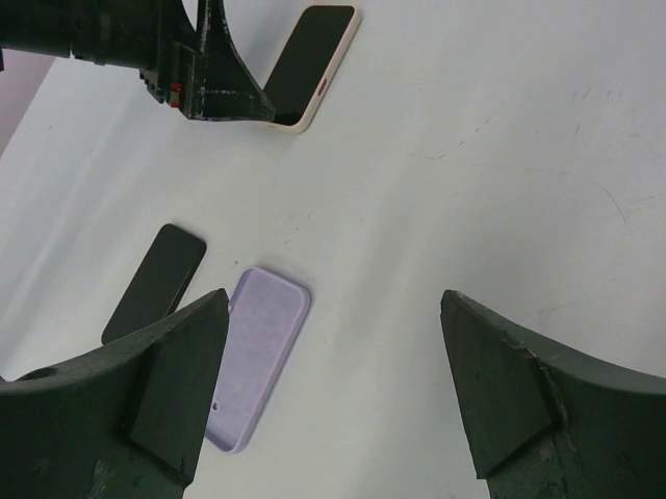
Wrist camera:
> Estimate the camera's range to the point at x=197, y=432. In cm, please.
Approximately 11.7 cm.
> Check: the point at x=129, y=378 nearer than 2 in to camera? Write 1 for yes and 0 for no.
0
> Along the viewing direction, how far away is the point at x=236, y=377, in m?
Approximately 0.359 m.
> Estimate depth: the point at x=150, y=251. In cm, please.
Approximately 44.5 cm.
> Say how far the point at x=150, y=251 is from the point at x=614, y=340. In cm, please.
Approximately 42.9 cm.
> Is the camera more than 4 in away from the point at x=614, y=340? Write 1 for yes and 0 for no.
1
